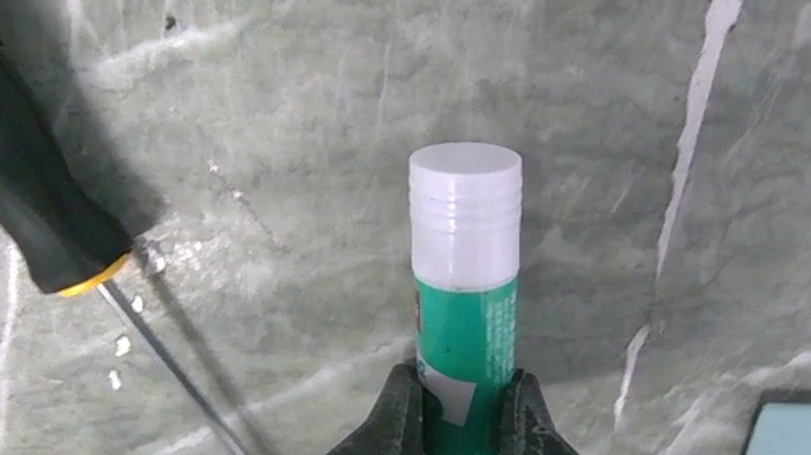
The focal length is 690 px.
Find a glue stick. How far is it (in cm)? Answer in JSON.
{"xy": [462, 175], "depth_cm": 11.3}
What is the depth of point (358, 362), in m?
0.150
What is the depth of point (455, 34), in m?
0.120
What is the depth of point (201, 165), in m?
0.126
